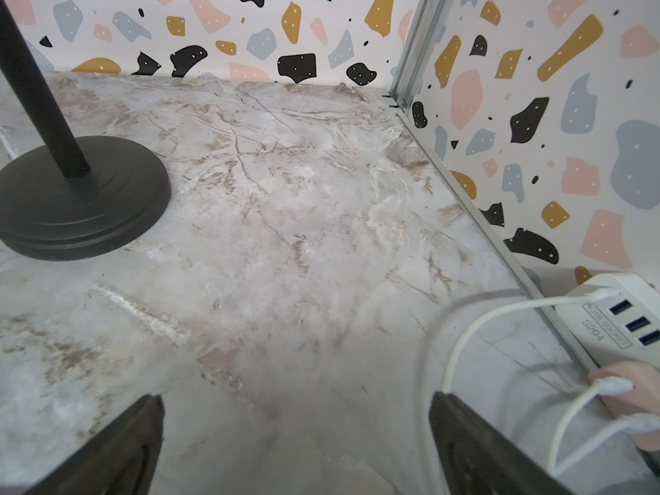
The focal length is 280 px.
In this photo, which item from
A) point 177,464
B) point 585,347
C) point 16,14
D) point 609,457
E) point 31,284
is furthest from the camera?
point 16,14

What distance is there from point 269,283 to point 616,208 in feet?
0.912

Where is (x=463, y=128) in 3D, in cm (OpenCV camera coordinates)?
(16.7, -14.2, 38.4)

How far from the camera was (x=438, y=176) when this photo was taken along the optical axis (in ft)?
1.012

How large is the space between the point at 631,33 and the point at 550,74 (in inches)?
2.16

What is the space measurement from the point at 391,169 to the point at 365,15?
0.775 ft

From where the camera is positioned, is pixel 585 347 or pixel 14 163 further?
pixel 585 347

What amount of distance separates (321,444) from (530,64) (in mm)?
368

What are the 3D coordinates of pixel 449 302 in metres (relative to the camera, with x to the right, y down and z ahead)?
(0.083, 0.036, 0.212)

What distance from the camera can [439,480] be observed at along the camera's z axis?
0.144m

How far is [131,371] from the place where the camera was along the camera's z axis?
0.451ft

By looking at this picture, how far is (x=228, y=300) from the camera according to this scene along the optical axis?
17.3cm

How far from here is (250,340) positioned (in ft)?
0.530

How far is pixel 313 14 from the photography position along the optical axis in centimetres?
36.9

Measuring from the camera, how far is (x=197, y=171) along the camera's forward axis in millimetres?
236

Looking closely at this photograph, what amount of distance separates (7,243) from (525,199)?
43.3 centimetres

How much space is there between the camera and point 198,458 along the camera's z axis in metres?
0.124

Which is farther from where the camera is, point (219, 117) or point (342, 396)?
point (219, 117)

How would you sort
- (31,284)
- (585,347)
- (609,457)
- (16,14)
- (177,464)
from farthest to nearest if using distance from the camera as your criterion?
(16,14) → (585,347) → (609,457) → (31,284) → (177,464)

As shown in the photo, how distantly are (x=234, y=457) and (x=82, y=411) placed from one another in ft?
0.246

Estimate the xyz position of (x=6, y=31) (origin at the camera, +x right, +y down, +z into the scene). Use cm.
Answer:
(-15.9, -9.9, 12.2)

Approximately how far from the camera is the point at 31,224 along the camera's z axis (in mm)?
156

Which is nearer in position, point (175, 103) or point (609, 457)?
point (609, 457)
